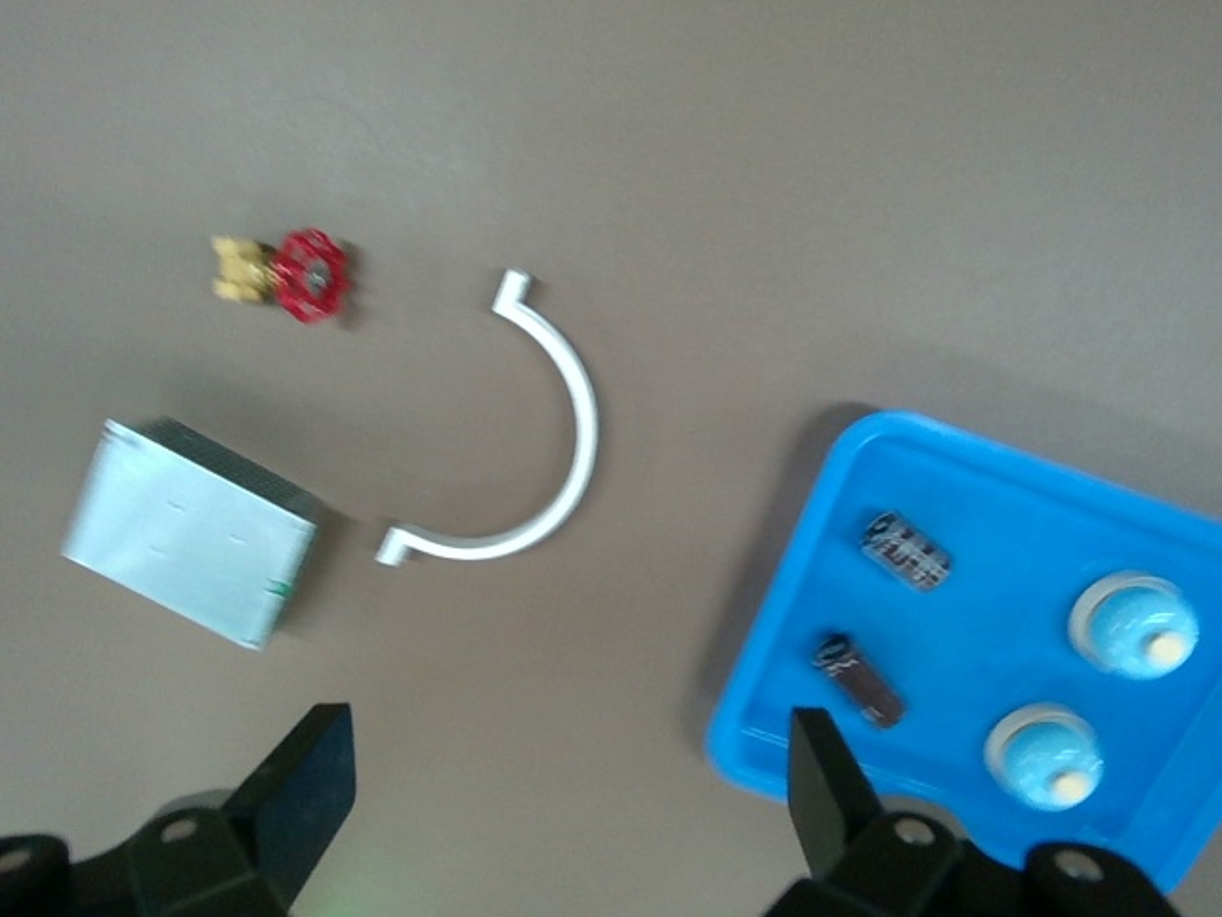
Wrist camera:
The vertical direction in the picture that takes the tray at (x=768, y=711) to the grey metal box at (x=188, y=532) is up.
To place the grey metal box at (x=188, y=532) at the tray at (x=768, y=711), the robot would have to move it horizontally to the right in the image.
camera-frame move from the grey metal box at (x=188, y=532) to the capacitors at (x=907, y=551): 17.1 inches right, 0.4 inches down and 0.3 inches back
